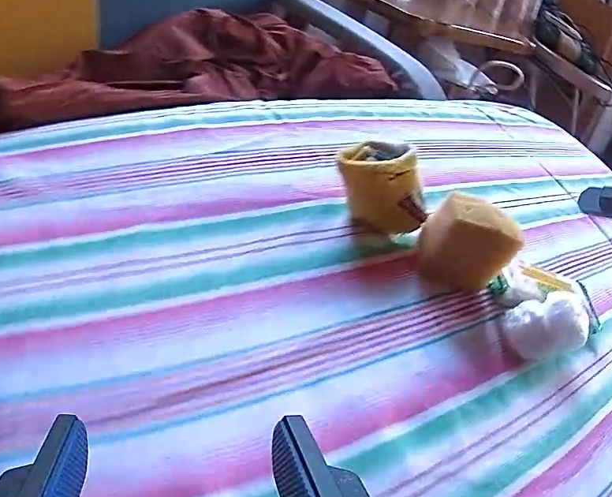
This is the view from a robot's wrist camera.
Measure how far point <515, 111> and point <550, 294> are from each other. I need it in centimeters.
47.9 centimetres
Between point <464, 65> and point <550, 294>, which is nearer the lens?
Point <550, 294>
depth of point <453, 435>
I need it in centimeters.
24.7 centimetres
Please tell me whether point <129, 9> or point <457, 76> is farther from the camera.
Point <457, 76>
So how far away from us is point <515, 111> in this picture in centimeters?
69.5 centimetres
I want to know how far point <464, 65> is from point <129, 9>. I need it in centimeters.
80.0 centimetres
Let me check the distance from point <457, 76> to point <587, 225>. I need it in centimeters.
69.6 centimetres
